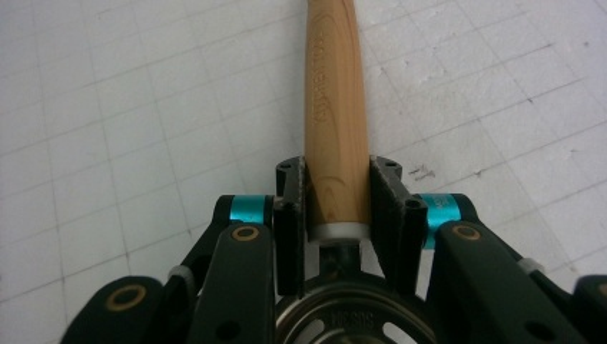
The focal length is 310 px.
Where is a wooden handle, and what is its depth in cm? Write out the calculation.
Pixel: (335, 154)
Edges: (306, 120), (366, 119)
Span in pixels = √((366 − 306)² + (120 − 119)²) = 60 px
Physical span ≈ 1.8 cm
Distance from the camera = focal length × physical span ÷ span in pixels = 310 × 1.8 ÷ 60 = 9.3 cm
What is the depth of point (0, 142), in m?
0.130
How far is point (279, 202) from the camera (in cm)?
7.2
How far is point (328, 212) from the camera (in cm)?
8.0
